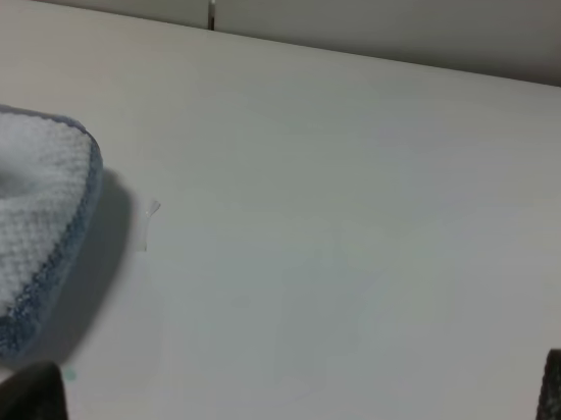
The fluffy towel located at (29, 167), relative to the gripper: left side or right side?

left

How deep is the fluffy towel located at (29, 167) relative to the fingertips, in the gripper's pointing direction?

301 mm

